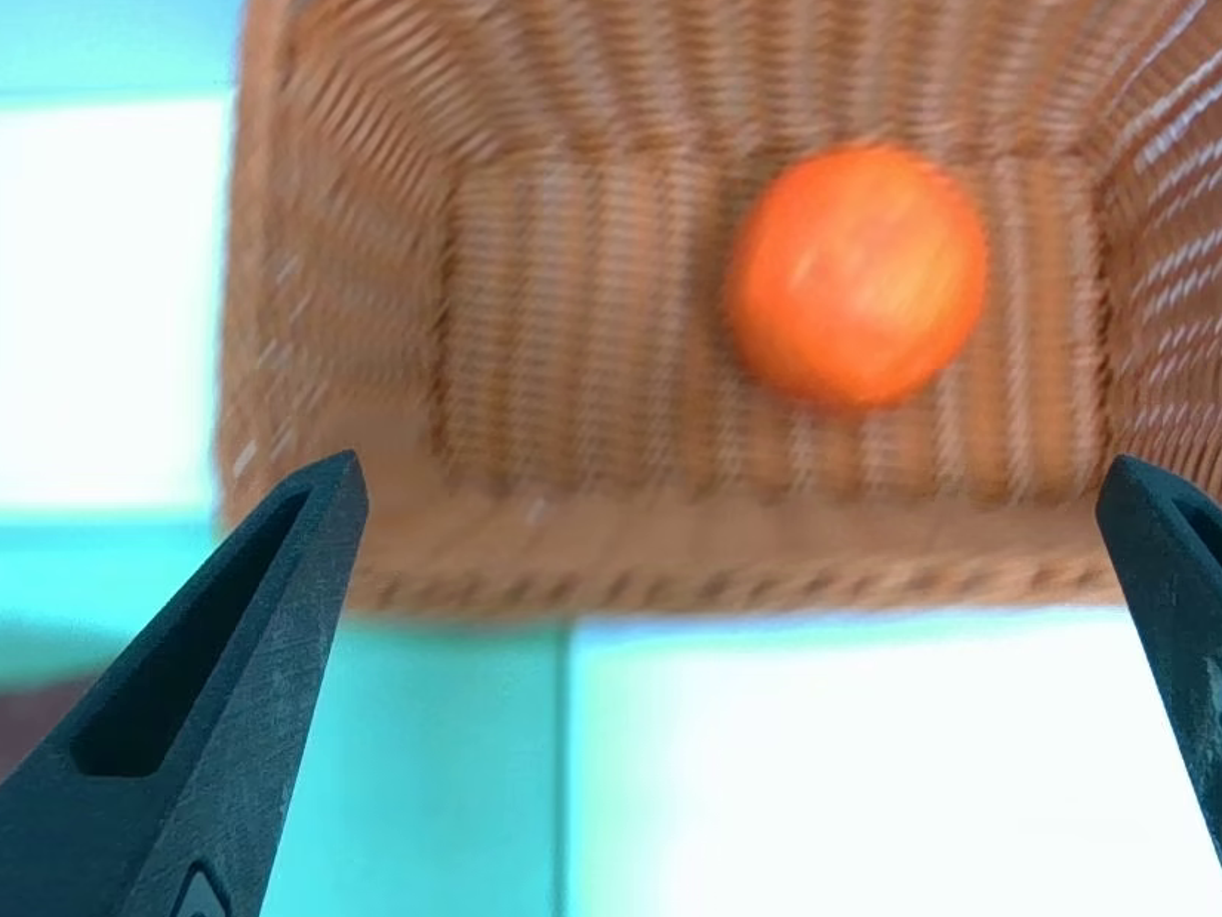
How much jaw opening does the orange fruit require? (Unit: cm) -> 8 centimetres
